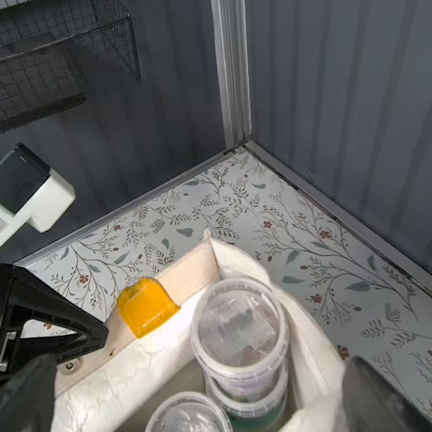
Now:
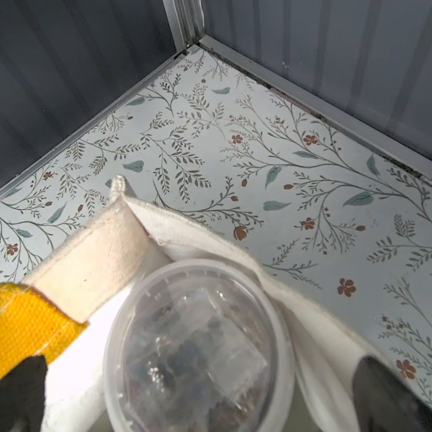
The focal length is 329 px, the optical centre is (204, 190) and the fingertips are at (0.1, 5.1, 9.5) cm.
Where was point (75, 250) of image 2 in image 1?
[182, 263]
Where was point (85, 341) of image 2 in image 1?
[178, 316]
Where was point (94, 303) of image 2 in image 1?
[185, 295]
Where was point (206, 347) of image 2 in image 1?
[244, 321]
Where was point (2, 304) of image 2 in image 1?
[141, 287]
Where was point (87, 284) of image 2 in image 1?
[184, 283]
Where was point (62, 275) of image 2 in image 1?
[173, 276]
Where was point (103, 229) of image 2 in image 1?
[198, 253]
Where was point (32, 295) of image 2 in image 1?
[156, 285]
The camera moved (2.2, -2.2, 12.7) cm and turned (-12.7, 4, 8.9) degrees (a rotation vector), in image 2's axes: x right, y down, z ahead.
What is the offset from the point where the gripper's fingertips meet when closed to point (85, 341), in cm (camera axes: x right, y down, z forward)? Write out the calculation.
Match in image 1: (178, 316)
Lens distortion: small
With the camera's turn undone = (178, 316) rotated by (12.7, -4, -8.9) degrees = (170, 243)
Parallax in y = 243 - 341 = -98 px
Pixels from centre = 243 - 190 = 53 px
Depth = (focal length * move down - pixels from centre * move ahead) / parallax = (329 * (-2.2) - 53 * 12.7) / (-98) = (-723.8 - 673.1) / (-98) = -1396.9 / (-98) = 14.3 cm
Right of the camera ≈ -5.2 cm
Down from the camera ≈ 6.1 cm
Offset = (right, down, depth) - fingertips = (-5.2, 6.1, 14.3) - (0.1, 5.1, 9.5) = (-5.3, 1.0, 4.8) cm
Between the fingers? no
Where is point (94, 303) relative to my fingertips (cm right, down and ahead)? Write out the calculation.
Match in image 1: (185, 295)
Lens distortion: small
With the camera's turn undone = (185, 295) rotated by (12.7, -4, -8.9) degrees = (174, 223)
Parallax in x = 174 - 94 = 80 px
Pixels from centre = 174 - 204 = -30 px
Depth = (focal length * move right - pixels from centre * move ahead) / parallax = (329 * 2.2 - (-30) * 12.7) / 80 = (723.8 - (-381)) / 80 = 1104.8 / 80 = 13.8 cm
Right of the camera ≈ -4.6 cm
Down from the camera ≈ 4.4 cm
Offset = (right, down, depth) - fingertips = (-4.6, 4.4, 13.8) - (0.1, 5.1, 9.5) = (-4.7, -0.7, 4.3) cm
Between the fingers? no
